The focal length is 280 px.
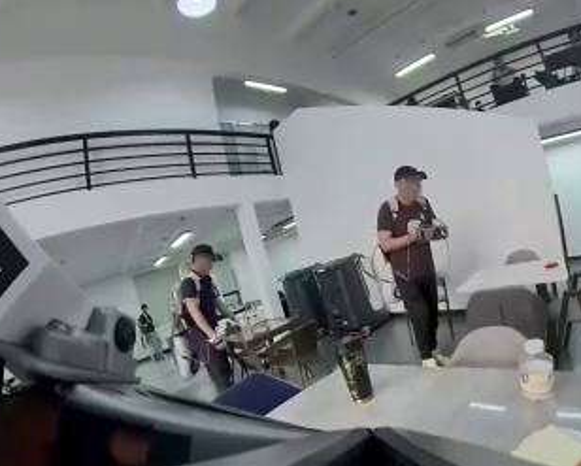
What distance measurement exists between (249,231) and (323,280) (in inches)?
66.38

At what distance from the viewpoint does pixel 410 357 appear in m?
2.43

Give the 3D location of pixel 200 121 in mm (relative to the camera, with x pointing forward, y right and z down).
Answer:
(5161, -1611, -1965)

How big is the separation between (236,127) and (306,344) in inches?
209.71

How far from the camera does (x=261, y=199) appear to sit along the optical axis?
5.22 m

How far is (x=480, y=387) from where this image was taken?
1.788ft

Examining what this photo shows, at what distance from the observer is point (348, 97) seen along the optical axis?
23.248 feet

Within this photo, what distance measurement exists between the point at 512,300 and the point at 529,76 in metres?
4.57

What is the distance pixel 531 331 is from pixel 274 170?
516.4cm

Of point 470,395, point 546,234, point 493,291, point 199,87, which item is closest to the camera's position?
point 470,395

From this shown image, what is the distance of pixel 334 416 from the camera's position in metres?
0.68

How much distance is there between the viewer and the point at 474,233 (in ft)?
8.80

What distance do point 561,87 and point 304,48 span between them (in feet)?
18.45

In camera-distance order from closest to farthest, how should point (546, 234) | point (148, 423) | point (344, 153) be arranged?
point (148, 423) < point (546, 234) < point (344, 153)

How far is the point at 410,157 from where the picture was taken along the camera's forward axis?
330.3cm

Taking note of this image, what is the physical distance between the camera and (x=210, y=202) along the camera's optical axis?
4.76m

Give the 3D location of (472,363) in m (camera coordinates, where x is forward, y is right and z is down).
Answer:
(0.762, 0.607, 0.433)

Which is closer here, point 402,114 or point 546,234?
point 546,234

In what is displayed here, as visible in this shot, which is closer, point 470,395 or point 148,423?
point 148,423

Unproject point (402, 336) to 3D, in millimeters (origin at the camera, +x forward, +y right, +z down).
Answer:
(3063, 1320, 1234)

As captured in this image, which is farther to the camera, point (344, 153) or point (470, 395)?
point (344, 153)

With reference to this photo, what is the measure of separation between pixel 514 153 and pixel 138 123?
17.229ft

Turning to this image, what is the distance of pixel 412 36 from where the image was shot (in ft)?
20.11
